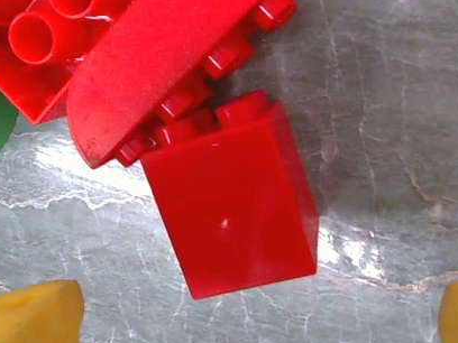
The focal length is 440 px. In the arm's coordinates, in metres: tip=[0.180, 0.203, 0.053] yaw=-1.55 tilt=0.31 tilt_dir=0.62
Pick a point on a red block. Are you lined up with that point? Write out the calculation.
Red block: pixel (235, 203)
Where the gripper would land: (271, 276)
Error right in the image: about -0.009 m
Error up in the image: about 0.018 m
Image right, in the arm's axes = (cos(yaw), sin(yaw)) = (cos(-1.55), sin(-1.55)) = (0.021, -1.000)
Image up, in the arm's axes = (-sin(yaw), cos(yaw)) = (1.000, 0.021)
Move = error right * image right + error up * image up = -0.009 * (0.021, -1.000) + 0.018 * (1.000, 0.021) = (0.018, 0.009) m
Goal = tip + move = (0.180, 0.203) + (0.018, 0.009) = (0.198, 0.212) m
Distance to move = sqrt(0.018^2 + 0.009^2) = 0.02012 m
Lined up (within 0.02 m)? 0.02012 >= 0.02, so no
